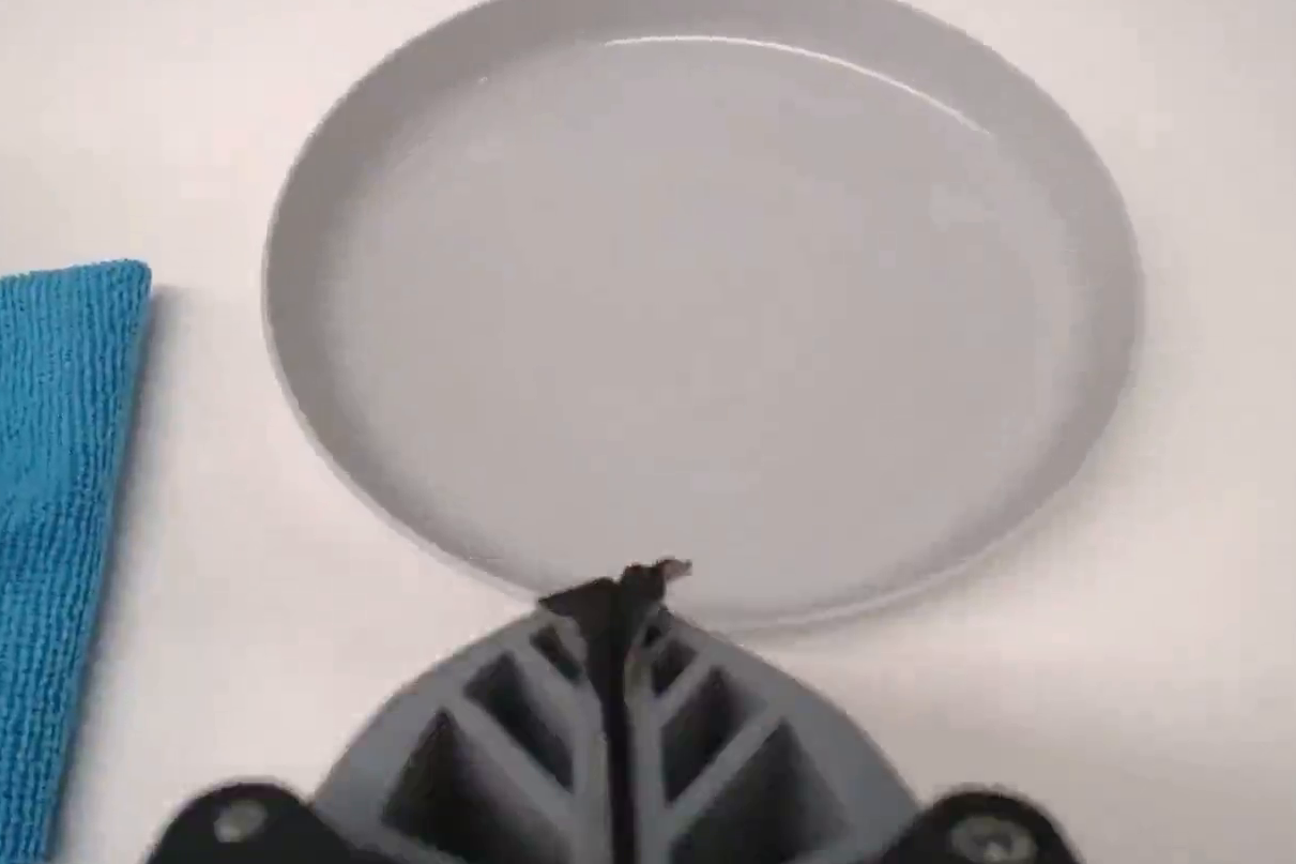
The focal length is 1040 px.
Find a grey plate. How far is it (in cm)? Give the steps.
Pixel: (723, 268)
Edges: (275, 216), (1127, 362)
Size in the image = √((1127 − 275)² + (362 − 216)²) = 864 px
Physical size ≈ 19.0 cm
Depth = focal length × physical size ÷ size in the image = 1040 × 19.0 ÷ 864 = 22.9 cm
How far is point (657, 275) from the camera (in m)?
0.239
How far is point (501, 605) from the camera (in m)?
0.192
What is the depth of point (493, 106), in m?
0.277
